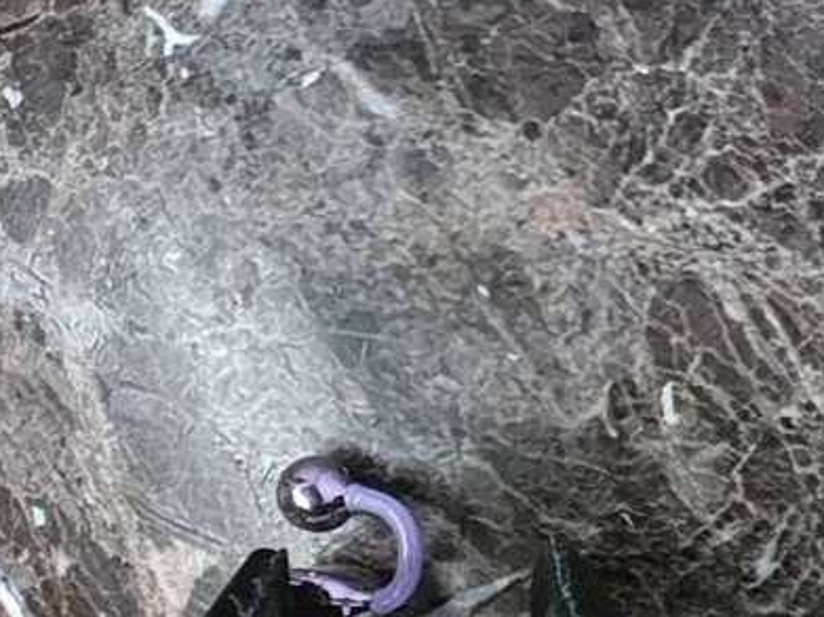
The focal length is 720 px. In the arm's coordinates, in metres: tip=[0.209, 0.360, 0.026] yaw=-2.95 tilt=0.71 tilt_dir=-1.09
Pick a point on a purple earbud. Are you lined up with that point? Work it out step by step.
Purple earbud: pixel (338, 599)
Spot straight below the gripper: (433, 560)
Error right in the image: about -0.015 m
Error up in the image: about -0.006 m
Image right, in the arm's axes = (cos(yaw), sin(yaw)) = (cos(-2.95), sin(-2.95)) = (-0.982, -0.190)
Image up, in the arm's axes = (-sin(yaw), cos(yaw)) = (0.190, -0.982)
Move = error right * image right + error up * image up = -0.015 * (-0.982, -0.190) + (-0.006) * (0.190, -0.982) = (0.014, 0.009) m
Goal = tip + move = (0.209, 0.360) + (0.014, 0.009) = (0.223, 0.369) m
Distance to move = sqrt(0.014^2 + 0.009^2) = 0.017 m
Lined up (within 0.02 m)? 0.017 < 0.02, so yes
